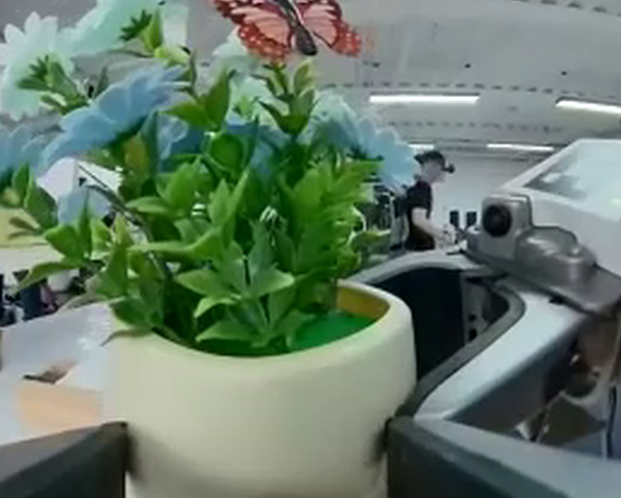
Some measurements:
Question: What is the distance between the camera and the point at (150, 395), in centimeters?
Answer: 7.4 cm

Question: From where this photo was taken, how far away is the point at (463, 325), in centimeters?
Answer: 21.0 cm

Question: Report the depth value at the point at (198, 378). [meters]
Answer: 0.071 m

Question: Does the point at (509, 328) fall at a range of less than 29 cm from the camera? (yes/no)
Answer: yes

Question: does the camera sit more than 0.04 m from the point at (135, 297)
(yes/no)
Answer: yes

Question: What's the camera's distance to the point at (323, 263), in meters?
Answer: 0.098 m

